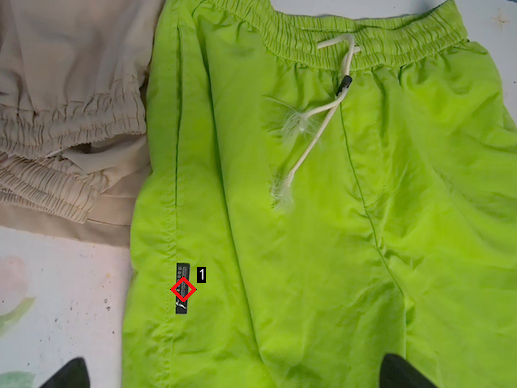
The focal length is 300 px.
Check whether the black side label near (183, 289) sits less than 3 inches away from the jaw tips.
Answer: no
